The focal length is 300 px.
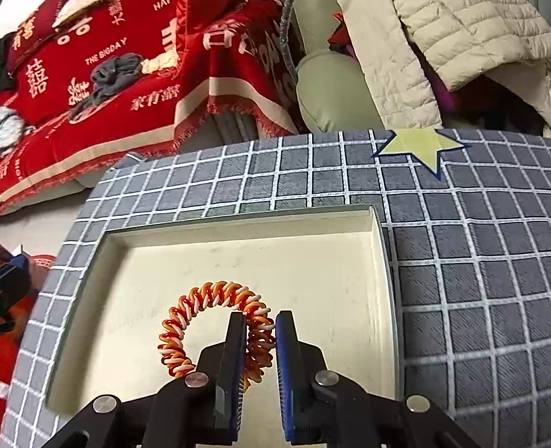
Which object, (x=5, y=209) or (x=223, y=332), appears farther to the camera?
(x=5, y=209)

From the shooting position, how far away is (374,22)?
51.9 cm

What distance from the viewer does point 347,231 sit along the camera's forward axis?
0.273 meters

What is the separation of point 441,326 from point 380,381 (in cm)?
6.5

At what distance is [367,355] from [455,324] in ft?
0.251

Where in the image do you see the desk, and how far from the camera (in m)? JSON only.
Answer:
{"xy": [510, 304], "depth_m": 0.191}

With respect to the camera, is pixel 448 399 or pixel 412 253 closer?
pixel 448 399

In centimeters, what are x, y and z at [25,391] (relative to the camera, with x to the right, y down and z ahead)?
(-30.2, 19.7, 22.3)

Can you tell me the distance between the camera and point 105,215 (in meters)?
0.385

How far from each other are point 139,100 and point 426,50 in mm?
936

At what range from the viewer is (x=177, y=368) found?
4.44 inches

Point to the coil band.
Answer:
(217, 327)

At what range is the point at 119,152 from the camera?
102.3 cm

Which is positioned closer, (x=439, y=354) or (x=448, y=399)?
(x=448, y=399)

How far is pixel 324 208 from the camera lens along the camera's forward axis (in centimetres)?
25.6

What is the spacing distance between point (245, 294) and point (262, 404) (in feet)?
0.388

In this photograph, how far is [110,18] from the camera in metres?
1.138

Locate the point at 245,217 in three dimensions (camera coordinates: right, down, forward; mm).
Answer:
(-27, -6, 274)

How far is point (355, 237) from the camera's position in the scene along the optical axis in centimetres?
27.0
